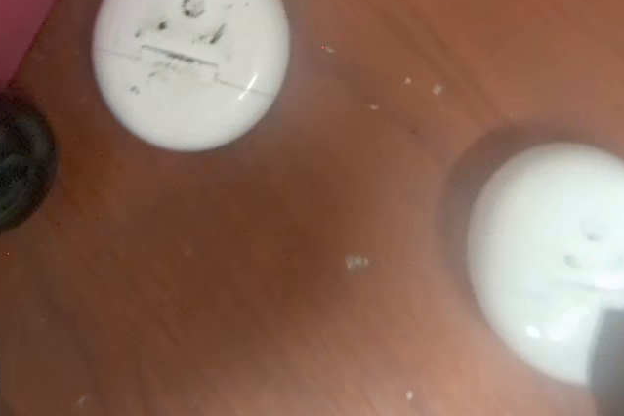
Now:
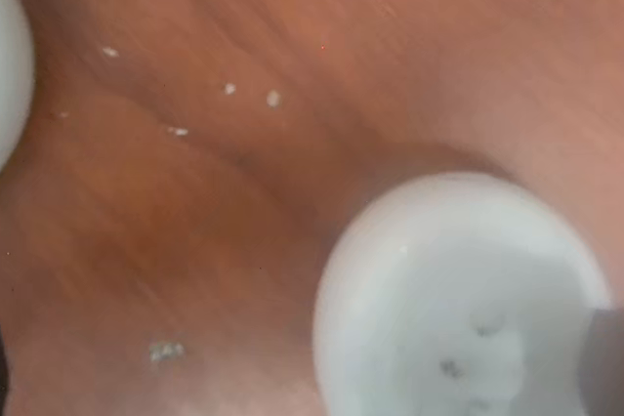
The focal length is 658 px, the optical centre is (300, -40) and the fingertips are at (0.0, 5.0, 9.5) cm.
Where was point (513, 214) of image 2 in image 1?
[611, 170]
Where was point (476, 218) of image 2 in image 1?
[585, 165]
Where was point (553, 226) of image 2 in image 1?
out of view
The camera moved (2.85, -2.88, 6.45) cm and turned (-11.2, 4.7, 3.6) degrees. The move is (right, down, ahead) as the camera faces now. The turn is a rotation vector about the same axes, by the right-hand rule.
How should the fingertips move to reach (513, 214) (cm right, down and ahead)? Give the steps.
Match in image 1: (611, 170)
Lens distortion: small
Without the rotation = (611, 170) rotated by (11.2, -4.7, -3.6) degrees = (545, 14)
Parallax in y = 14 − 214 = -200 px
Pixels from centre = 14 − (-40) = 54 px
Depth = (focal length × move down − pixels from centre × move ahead) ÷ parallax = (658 × (-2.88) − 54 × 6.45) ÷ (-200) = (-1895.04 − 348.3) ÷ (-200) = -2243.34 ÷ (-200) = 11.2 cm
Right of the camera ≈ 3.6 cm
Down from the camera ≈ 4.0 cm
From the fingertips = (right, down, depth) − fingertips = (3.6, 4.0, 11.2) − (0.0, 5.0, 9.5) = (3.6, -1.0, 1.7) cm
Between the fingers? no
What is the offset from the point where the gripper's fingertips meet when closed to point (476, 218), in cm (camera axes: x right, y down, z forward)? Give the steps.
Match in image 1: (585, 165)
Lens distortion: small
Without the rotation = (585, 165) rotated by (11.2, -4.7, -3.6) degrees = (521, 11)
Parallax in y = 11 − 218 = -207 px
Pixels from centre = 11 − (-40) = 51 px
Depth = (focal length × move down − pixels from centre × move ahead) ÷ parallax = (658 × (-2.88) − 51 × 6.45) ÷ (-207) = (-1895.04 − 328.95) ÷ (-207) = -2223.99 ÷ (-207) = 10.7 cm
Right of the camera ≈ 2.9 cm
Down from the camera ≈ 4.0 cm
From the fingertips = (right, down, depth) − fingertips = (2.9, 4.0, 10.7) − (0.0, 5.0, 9.5) = (2.9, -1.0, 1.2) cm
Between the fingers? no
